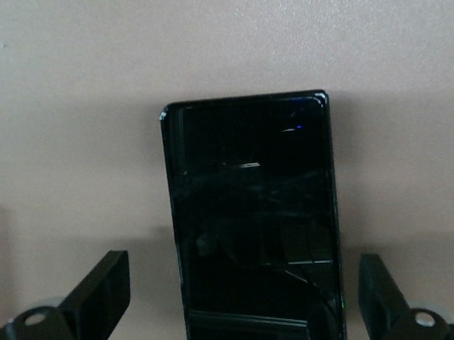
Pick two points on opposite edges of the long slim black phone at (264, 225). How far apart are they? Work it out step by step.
Real span ≈ 7.0 cm
Opposite edges: (173, 233), (338, 219)
Apparent span = √((338 - 173)² + (233 - 219)²) = 166 px
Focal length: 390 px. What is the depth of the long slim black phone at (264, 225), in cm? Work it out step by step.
Distance = focal length · real span / apparent span = 390 · 7.0 / 166 = 16.4 cm
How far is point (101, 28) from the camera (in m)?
0.17
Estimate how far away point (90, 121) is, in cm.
17.5
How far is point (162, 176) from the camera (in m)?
0.18
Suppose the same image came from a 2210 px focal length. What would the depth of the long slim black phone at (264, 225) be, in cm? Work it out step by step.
Distance = focal length · real span / apparent span = 2210 · 7.0 / 166 = 93.2 cm
